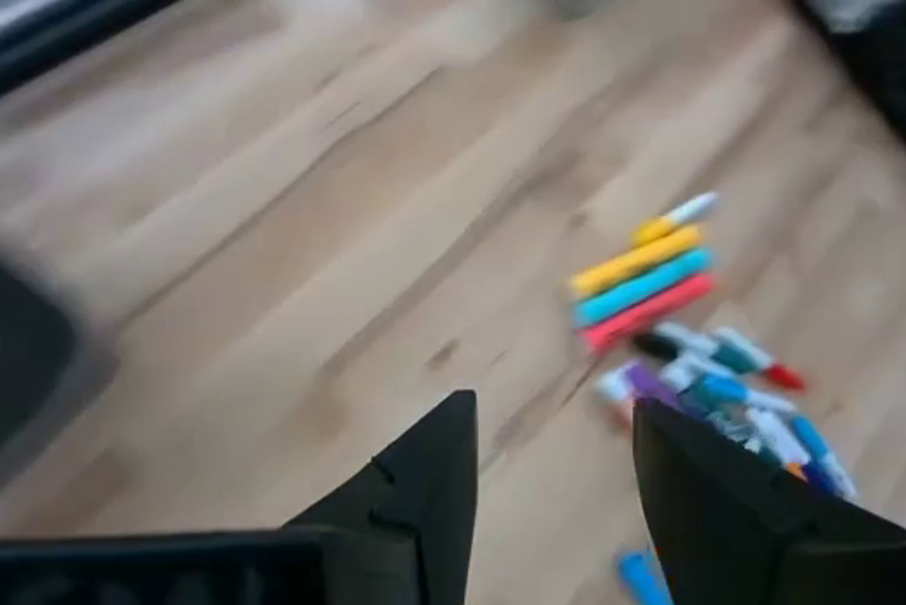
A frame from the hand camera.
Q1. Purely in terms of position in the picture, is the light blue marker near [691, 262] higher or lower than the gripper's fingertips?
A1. higher

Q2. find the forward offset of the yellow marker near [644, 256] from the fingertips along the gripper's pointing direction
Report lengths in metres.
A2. 0.309 m

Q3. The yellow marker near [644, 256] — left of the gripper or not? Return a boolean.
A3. false

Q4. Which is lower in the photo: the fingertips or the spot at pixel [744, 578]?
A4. the spot at pixel [744, 578]

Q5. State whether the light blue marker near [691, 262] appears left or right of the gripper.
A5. right

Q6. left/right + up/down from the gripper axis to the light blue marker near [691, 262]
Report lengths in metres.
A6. 0.124 m right and 0.049 m down

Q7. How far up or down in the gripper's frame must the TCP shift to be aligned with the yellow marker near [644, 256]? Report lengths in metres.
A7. 0.042 m down

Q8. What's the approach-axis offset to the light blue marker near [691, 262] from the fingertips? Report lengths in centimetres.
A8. 32.2 cm

